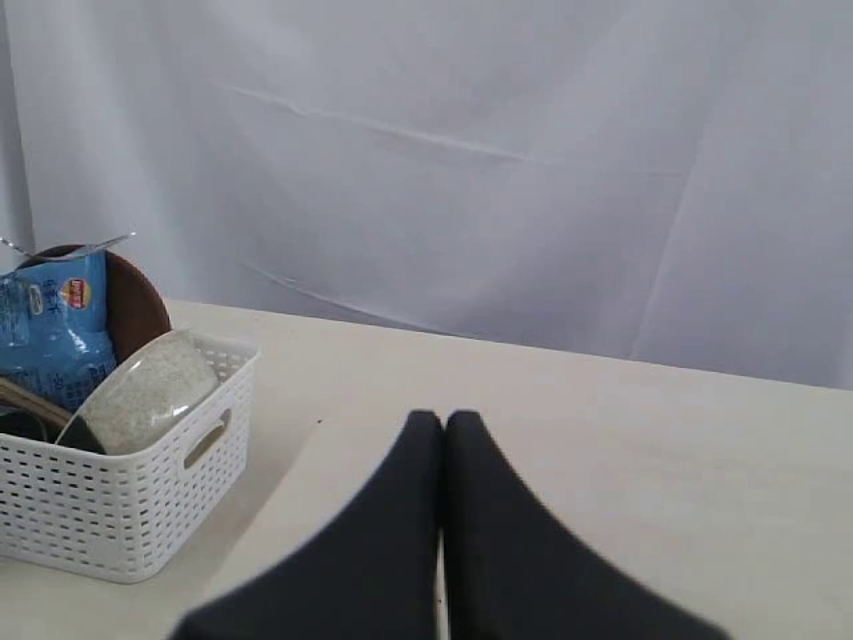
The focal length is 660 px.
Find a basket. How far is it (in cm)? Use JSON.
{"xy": [81, 512], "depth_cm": 35.1}
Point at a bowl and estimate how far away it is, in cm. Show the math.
Position in the image: (157, 386)
Opposite edges: (111, 374), (162, 434)
Size in the image = √((162 - 111)² + (434 - 374)²) = 79 px
Real size ≈ 4.4 cm
Depth = focal length × real size / size in the image = 660 × 4.4 / 79 = 36.8 cm
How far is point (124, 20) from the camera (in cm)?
83.3
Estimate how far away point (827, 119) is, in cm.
71.8
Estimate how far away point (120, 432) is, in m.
0.360
